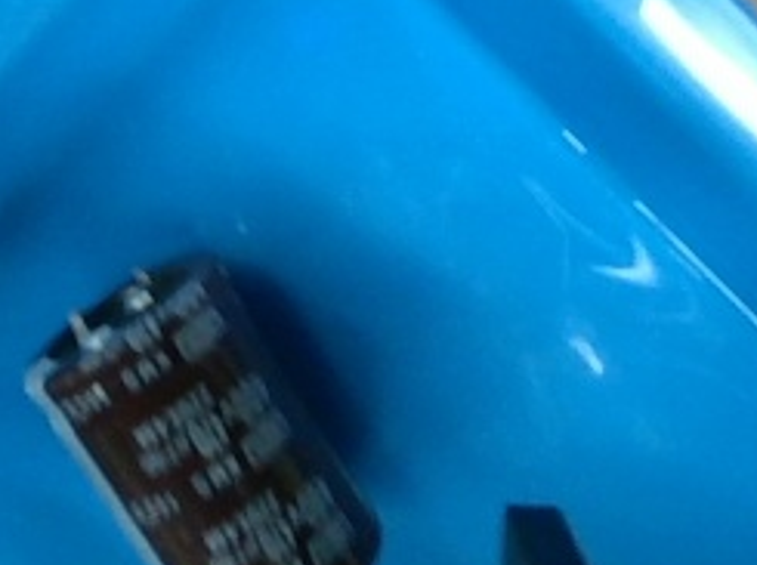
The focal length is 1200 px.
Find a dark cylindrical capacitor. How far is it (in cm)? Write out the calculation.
Position in the image: (211, 458)
Edges: (126, 521), (296, 404)
Apparent size = √((296 - 126)² + (521 - 404)²) = 206 px
Real size ≈ 2.6 cm
Distance from the camera = focal length × real size / apparent size = 1200 × 2.6 / 206 = 15.1 cm
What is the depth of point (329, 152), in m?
0.169
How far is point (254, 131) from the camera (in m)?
0.168
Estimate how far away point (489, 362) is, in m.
0.175
